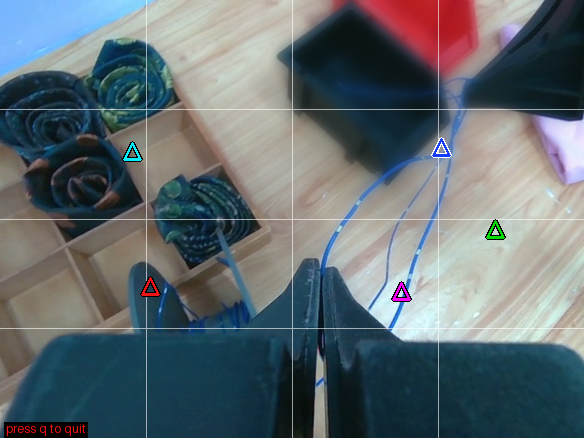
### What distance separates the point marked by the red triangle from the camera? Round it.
27 cm

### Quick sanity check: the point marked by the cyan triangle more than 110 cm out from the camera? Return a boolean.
false

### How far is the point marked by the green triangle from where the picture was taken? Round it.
46 cm

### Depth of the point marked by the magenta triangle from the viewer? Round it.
43 cm

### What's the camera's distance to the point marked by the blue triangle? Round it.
49 cm

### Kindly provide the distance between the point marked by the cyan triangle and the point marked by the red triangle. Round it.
24 cm

